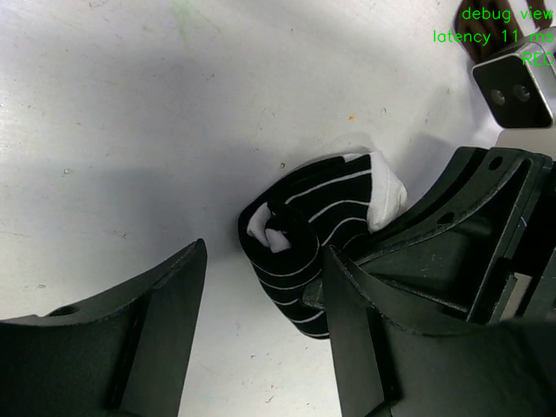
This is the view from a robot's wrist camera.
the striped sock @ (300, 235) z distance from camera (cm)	15.9
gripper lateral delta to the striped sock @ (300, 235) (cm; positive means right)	1.7
